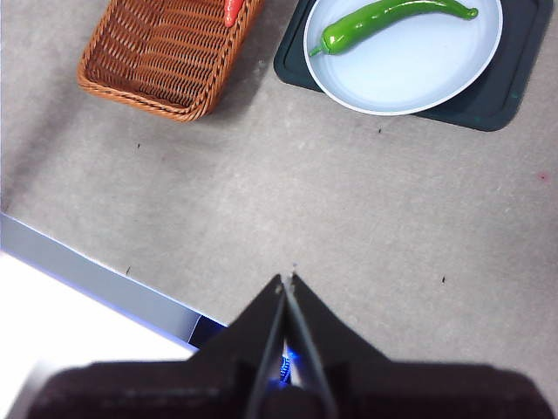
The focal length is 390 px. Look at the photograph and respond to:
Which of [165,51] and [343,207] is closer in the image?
[343,207]

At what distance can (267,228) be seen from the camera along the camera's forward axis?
0.435 m

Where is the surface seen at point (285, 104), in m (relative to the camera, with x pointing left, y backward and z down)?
(0.001, -0.463, -0.122)

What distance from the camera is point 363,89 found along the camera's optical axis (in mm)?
433

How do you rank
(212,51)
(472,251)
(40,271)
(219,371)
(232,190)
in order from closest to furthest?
(219,371) → (472,251) → (232,190) → (212,51) → (40,271)

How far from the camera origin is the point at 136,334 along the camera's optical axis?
47.4 cm

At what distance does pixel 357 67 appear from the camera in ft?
1.443

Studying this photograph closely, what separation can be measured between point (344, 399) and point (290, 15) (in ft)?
1.649

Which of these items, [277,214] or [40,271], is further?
[40,271]

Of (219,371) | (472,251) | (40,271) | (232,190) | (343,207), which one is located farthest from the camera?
(40,271)

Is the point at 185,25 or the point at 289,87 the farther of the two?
the point at 185,25

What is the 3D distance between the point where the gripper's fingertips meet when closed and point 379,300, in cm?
28.5

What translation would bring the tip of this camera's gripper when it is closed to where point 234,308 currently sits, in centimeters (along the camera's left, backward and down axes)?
(5.6, -30.2, 7.9)

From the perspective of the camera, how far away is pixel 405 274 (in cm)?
38.4

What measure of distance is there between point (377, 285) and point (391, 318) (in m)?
0.033

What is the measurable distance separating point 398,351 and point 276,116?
284mm

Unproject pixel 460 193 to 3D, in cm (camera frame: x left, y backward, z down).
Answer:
(-17.1, -38.7, -1.5)

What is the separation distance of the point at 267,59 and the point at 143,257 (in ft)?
0.927

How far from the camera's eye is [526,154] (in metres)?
0.378

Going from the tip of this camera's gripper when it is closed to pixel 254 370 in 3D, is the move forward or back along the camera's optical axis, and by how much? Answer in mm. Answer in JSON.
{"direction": "back", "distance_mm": 50}

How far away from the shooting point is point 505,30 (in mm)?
406

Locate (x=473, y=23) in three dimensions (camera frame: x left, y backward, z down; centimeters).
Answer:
(-19.5, -41.0, -19.2)

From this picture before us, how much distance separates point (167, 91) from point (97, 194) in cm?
16.1

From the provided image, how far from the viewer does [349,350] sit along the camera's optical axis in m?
0.083

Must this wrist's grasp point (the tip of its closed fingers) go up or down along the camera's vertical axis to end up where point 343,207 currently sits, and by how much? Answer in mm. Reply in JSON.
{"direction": "up", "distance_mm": 31}

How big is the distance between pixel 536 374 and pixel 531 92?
264 millimetres

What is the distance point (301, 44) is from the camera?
0.469 meters
